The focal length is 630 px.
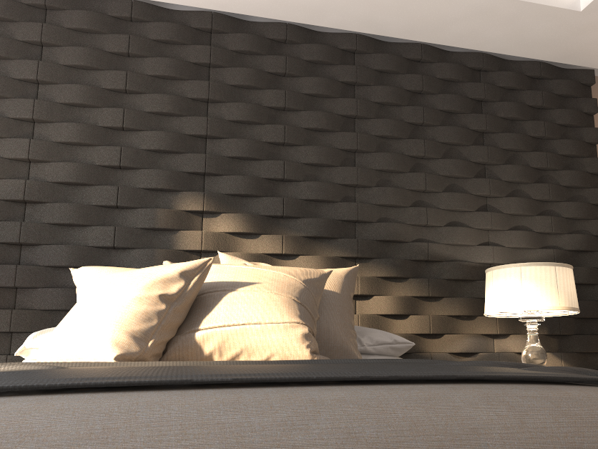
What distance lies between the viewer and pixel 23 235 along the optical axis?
303 centimetres

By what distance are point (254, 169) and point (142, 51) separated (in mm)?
817

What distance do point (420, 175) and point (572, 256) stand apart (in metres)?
1.06

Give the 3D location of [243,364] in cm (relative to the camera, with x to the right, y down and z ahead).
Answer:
(-15, 38, 176)

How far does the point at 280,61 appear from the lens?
11.4 ft

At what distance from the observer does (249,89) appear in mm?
3435

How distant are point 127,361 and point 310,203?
177 cm

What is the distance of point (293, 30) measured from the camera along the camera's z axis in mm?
3524

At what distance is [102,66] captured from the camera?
3.28m

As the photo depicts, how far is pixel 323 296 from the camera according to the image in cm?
255

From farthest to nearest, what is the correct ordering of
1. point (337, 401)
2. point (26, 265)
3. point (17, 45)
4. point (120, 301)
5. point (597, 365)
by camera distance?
point (597, 365), point (17, 45), point (26, 265), point (120, 301), point (337, 401)

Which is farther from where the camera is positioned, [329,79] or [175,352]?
[329,79]

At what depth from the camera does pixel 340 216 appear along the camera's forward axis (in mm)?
3355

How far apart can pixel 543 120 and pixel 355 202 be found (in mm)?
1357

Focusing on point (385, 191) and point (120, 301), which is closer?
point (120, 301)

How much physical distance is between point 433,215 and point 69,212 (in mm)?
1849

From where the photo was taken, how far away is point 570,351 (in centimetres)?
345

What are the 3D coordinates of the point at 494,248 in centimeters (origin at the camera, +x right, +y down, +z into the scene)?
(111, 14, 347)

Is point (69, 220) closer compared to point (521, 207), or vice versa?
point (69, 220)

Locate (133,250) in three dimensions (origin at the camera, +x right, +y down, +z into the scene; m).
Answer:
(-0.79, 0.13, 3.13)

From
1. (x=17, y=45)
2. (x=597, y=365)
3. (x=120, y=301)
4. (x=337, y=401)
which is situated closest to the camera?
(x=337, y=401)

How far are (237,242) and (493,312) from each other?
1.32 metres

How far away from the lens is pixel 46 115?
3174mm
